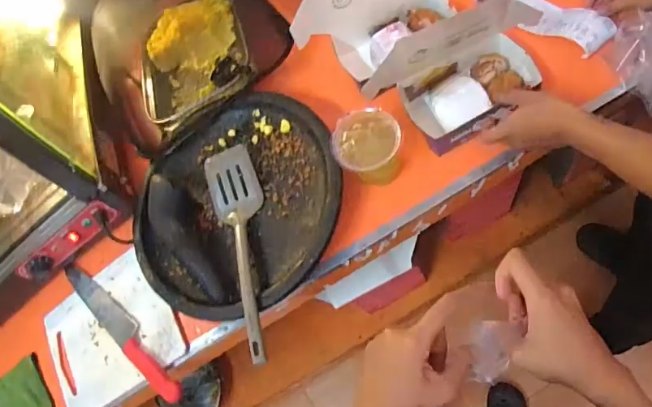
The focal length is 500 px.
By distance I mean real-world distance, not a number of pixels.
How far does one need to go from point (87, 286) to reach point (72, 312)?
57 millimetres

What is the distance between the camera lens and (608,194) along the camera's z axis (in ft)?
3.757

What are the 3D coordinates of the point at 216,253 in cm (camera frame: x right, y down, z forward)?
(-16.3, 7.1, 72.2)

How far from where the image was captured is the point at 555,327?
0.357 metres

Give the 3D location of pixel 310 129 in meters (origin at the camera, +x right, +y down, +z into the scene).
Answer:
(-0.024, -0.108, 0.735)

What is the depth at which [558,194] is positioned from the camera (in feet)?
4.323

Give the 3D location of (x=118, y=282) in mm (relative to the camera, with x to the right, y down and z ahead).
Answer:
(-362, 127, 794)

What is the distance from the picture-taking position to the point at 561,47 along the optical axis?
0.708m

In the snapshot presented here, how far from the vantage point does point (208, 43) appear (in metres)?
0.905

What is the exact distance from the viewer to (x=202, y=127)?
807mm

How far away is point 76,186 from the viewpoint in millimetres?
994

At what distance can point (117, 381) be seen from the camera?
0.729 m

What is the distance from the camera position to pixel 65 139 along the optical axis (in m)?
0.689
